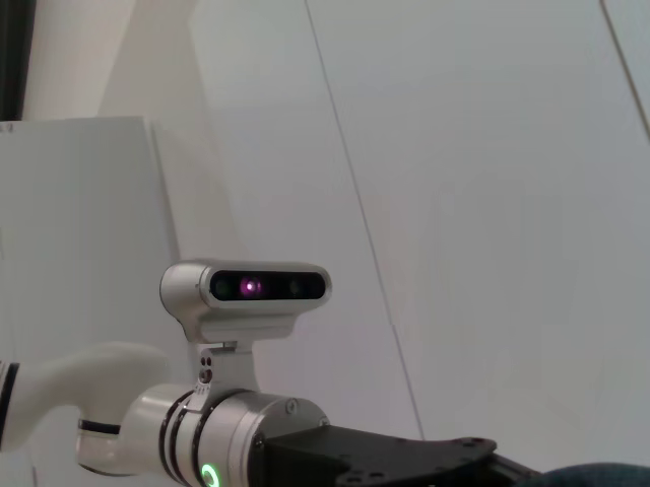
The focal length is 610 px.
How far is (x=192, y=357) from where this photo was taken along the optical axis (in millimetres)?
1437

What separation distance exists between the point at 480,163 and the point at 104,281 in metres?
1.05

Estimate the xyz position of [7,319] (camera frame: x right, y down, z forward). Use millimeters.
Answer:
(-689, 155, 1321)

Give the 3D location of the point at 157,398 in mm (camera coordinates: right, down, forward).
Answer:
(-106, 93, 376)

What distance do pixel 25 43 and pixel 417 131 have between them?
2.76 metres

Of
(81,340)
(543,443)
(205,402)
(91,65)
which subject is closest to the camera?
(205,402)

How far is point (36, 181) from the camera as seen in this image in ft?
4.65

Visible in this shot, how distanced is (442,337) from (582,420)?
178mm

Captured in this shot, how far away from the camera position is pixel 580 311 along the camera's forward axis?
0.54m

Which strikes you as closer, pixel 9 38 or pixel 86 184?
pixel 86 184

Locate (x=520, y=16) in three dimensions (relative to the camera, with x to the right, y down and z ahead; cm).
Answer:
(16.8, -20.5, 55.4)

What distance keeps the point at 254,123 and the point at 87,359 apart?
64.3cm

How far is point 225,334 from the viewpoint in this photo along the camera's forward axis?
33.6 centimetres

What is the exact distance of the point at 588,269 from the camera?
53.0cm

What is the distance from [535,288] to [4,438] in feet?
1.46

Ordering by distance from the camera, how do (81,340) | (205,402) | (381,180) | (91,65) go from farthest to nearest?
(91,65) → (81,340) → (381,180) → (205,402)

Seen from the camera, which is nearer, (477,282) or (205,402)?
(205,402)

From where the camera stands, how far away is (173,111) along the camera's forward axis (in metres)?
1.38

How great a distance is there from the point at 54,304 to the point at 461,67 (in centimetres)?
109.2

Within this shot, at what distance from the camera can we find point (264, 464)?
0.29 meters

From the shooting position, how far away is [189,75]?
127.0 centimetres

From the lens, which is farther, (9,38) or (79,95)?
(9,38)

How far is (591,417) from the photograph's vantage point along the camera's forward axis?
0.54 m
